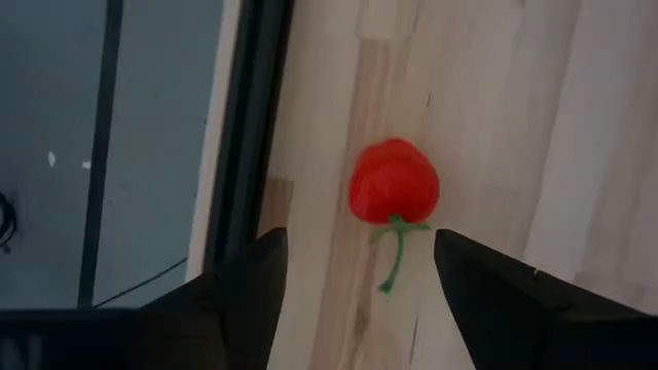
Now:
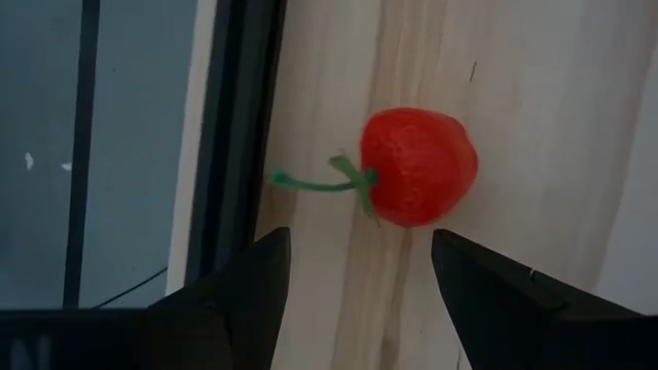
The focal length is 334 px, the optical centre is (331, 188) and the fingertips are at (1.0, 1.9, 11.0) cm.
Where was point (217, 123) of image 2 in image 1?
[233, 126]
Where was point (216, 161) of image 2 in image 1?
[232, 164]
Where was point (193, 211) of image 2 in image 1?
[211, 207]
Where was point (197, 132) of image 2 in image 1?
[219, 130]
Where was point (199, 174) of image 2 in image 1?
[219, 174]
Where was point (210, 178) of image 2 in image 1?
[227, 178]
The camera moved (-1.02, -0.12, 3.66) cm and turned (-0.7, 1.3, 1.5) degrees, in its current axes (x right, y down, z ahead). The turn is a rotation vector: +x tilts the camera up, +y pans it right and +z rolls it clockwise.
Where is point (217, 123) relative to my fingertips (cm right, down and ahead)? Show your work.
Match in image 1: (233, 126)
Lens distortion: small
With the camera's turn undone = (233, 126) rotated by (0.7, -1.3, -1.5) degrees = (223, 124)
Shift in x = 223 − 217 = 6 px, too small to triangulate
Depth ≈ 12.9 cm
Right of the camera = (x − centre x) × depth ÷ focal length = (217 − 331) × 12.9 ÷ 334 = -4.4 cm
Down from the camera = (y − centre y) × depth ÷ focal length = (123 − 188) × 12.9 ÷ 334 = -2.5 cm
Offset = (right, down, depth) − fingertips = (-4.4, -2.5, 12.9) − (1.0, 1.9, 11.0) = (-5.4, -4.4, 1.9) cm
Between the fingers? no
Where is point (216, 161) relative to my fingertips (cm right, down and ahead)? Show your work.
Match in image 1: (232, 164)
Lens distortion: small
With the camera's turn undone = (232, 164) rotated by (0.7, -1.3, -1.5) degrees = (223, 162)
Shift in x = 223 − 216 = 7 px, too small to triangulate
Depth ≈ 13.0 cm
Right of the camera = (x − centre x) × depth ÷ focal length = (216 − 331) × 13.0 ÷ 334 = -4.5 cm
Down from the camera = (y − centre y) × depth ÷ focal length = (161 − 188) × 13.0 ÷ 334 = -1.1 cm
Offset = (right, down, depth) − fingertips = (-4.5, -1.1, 13.0) − (1.0, 1.9, 11.0) = (-5.5, -3.0, 2.0) cm
Between the fingers? no
